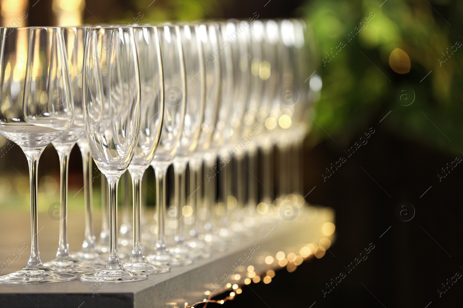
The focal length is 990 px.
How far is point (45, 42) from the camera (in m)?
0.920
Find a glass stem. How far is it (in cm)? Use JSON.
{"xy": [33, 184], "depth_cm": 94.2}
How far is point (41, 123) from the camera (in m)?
0.921
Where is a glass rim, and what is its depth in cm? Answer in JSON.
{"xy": [108, 28], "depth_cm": 90.9}
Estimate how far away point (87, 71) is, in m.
0.903
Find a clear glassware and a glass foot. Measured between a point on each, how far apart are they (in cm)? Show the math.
Clear glassware: at (111, 123), depth ≈ 89.2 cm
Glass foot: at (113, 275), depth ≈ 91.3 cm
Difference in the image plane ≈ 14.0 cm
Depth difference = 91.3 - 89.2 = 2.1 cm
Distance = sqrt(difference in the image plane^2 + depth difference^2) = sqrt(14.0^2 + 2.1^2) = 14.2 cm
